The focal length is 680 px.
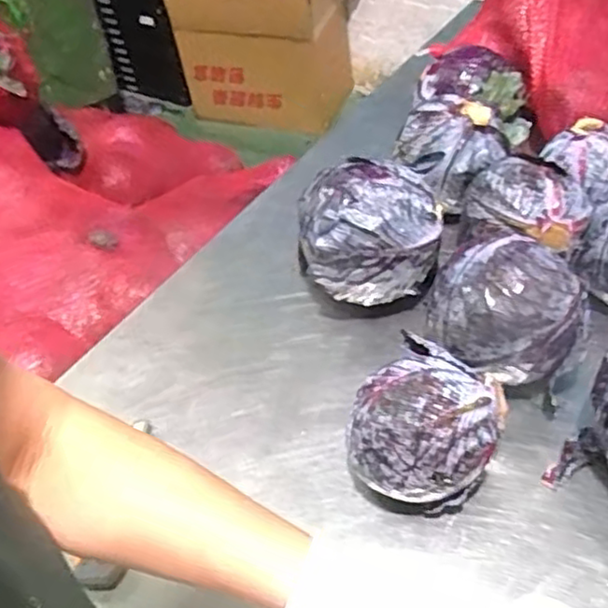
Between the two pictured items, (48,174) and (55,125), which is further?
(55,125)

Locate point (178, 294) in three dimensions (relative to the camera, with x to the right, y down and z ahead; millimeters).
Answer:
(-145, -11, 803)

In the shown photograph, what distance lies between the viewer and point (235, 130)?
8.339 ft

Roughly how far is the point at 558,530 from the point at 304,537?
0.273m

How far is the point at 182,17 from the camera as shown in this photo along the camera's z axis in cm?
232.5

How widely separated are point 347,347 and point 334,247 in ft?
0.369

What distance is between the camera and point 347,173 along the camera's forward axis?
674 mm

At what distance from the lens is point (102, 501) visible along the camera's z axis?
368mm

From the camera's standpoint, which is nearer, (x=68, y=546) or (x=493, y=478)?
(x=68, y=546)

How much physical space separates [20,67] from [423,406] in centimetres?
100.5

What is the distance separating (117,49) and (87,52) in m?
0.334

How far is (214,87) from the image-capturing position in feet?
8.082

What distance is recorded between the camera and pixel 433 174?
2.511 feet

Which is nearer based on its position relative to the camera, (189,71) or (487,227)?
(487,227)

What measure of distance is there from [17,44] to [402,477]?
105.7 cm

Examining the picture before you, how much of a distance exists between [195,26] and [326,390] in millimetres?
2003

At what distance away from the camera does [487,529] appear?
54.8 centimetres

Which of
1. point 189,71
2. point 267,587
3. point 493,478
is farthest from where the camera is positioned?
point 189,71

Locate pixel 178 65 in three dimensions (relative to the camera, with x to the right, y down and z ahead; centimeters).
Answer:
(-44.0, -84.4, 245.1)

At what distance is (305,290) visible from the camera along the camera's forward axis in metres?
0.770

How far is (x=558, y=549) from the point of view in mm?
527

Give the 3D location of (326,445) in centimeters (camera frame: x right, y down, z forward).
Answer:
(2.1, 13.0, 61.8)

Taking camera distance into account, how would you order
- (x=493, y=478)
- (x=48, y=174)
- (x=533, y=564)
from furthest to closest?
(x=48, y=174), (x=493, y=478), (x=533, y=564)
